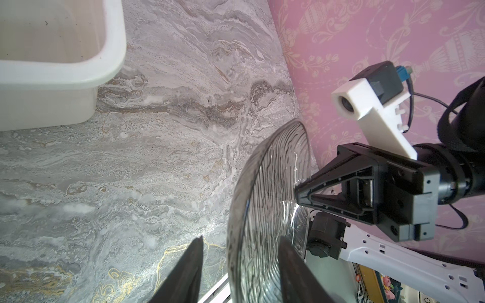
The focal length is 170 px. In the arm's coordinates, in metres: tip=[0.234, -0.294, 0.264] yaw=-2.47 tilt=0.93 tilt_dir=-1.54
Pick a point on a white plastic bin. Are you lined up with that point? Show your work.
White plastic bin: at (63, 39)
Spot straight below the gripper: (145, 211)
Offset right in the image ≈ -0.135 m
Offset up in the image ≈ 0.235 m
Image right, in the arm's axes = (cos(yaw), sin(yaw)) = (cos(-2.47), sin(-2.47)) = (-0.783, -0.622)
Image up, in the arm's axes = (-sin(yaw), cos(yaw)) = (0.622, -0.783)
Move = offset right × image right + offset up × image up = -0.135 × (-0.783, -0.622) + 0.235 × (0.622, -0.783) = (0.252, -0.100) m
Goal = tip + move = (0.234, -0.294) + (0.252, -0.100) = (0.486, -0.394) m
Length of the move = √(0.252² + (-0.100)²) = 0.271 m
Lined up (within 0.02 m)? 0.271 ≥ 0.02, so no
